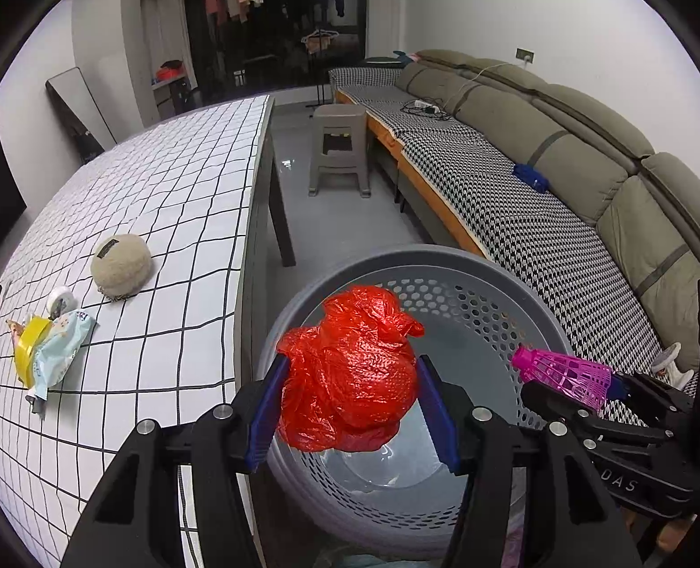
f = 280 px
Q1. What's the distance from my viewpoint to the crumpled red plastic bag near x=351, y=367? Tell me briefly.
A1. Maybe 10.4 cm.

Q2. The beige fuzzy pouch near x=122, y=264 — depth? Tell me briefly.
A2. Close to 17.6 cm.

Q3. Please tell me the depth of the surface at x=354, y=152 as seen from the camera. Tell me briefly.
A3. 141.6 cm from the camera.

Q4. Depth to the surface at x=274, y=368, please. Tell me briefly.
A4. 10.1 cm, roughly.

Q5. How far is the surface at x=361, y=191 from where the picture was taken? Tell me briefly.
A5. About 157.0 cm from the camera.

